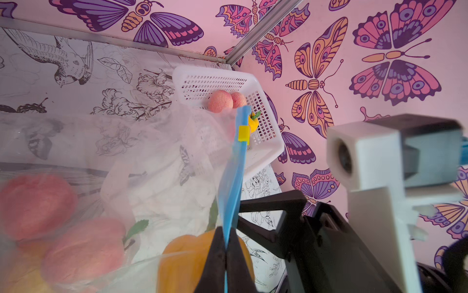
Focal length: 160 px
### How far is it, along the gripper's heading, from the fingertips to the white basket @ (195,80)?
A: 760 mm
B: 352 mm
C: 517 mm
B: 352 mm

### How far is it, along the gripper's heading, from the fingertips to the peach @ (38,198)?
A: 81 mm
B: 158 mm
C: 41 mm
A: 81 mm

### In the end effector's frame, what's the up/down move from the current aim to the white basket @ (195,80)?
A: 36 mm down
B: 36 mm up
B: 36 mm up

### teleop check: sideways distance from claw to the peach @ (38,198)?
A: 219 mm right
B: 219 mm left
B: 219 mm left

